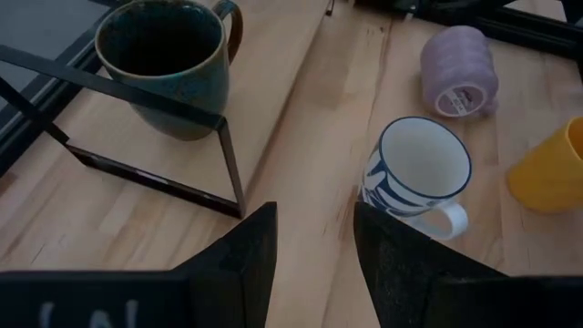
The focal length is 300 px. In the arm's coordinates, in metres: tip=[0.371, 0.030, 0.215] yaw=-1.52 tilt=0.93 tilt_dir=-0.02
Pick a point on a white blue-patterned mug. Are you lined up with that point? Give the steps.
White blue-patterned mug: pixel (418, 173)
Going straight down, the gripper lands at: (284, 306)
Error right in the image ≈ 0.108 m
Error up in the image ≈ 0.092 m
Image right, in the arm's axes = (cos(yaw), sin(yaw)) = (cos(-1.52), sin(-1.52)) = (0.051, -0.999)
Image up, in the arm's axes = (-sin(yaw), cos(yaw)) = (0.999, 0.051)
Move = error right * image right + error up * image up = 0.108 * (0.051, -0.999) + 0.092 * (0.999, 0.051) = (0.097, -0.103) m
New position = tip + move = (0.371, 0.030) + (0.097, -0.103) = (0.468, -0.073) m
Length of the move = sqrt(0.097^2 + (-0.103)^2) = 0.141 m
Lined up (within 0.02 m)? 0.141 >= 0.02, so no
